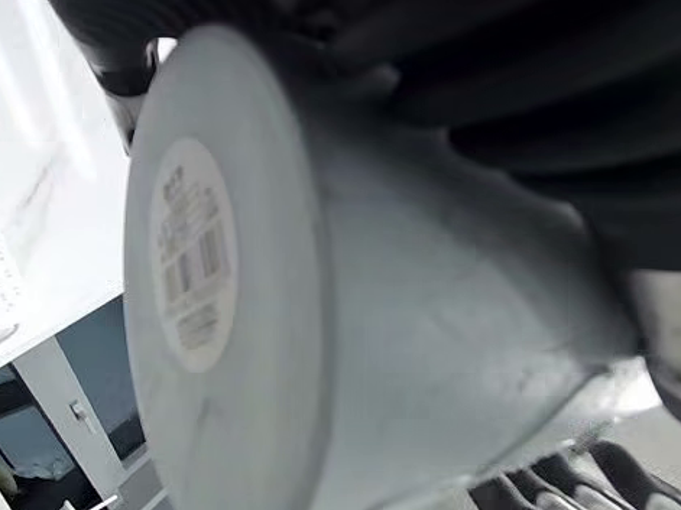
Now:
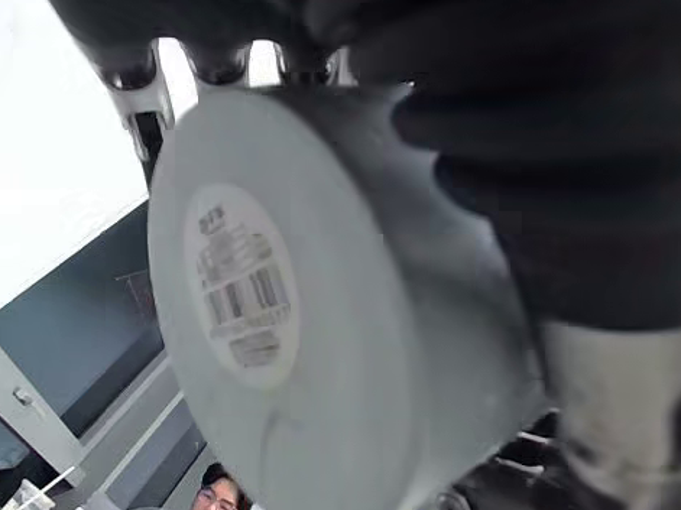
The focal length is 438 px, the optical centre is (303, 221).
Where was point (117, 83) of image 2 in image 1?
on the gripper
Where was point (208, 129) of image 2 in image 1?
moved
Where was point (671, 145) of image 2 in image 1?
on the gripper
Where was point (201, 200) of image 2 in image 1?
moved
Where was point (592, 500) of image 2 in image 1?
on the gripper
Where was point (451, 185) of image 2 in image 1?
on the gripper
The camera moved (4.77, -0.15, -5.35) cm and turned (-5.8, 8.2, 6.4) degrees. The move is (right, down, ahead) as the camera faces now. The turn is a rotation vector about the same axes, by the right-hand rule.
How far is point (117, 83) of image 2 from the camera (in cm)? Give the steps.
Same point in image 1: it moves with the camera, so can't triangulate
Depth ≈ 11.3 cm
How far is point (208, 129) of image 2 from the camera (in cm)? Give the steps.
Same point in image 1: it moved, so can't triangulate
Depth ≈ 9.5 cm
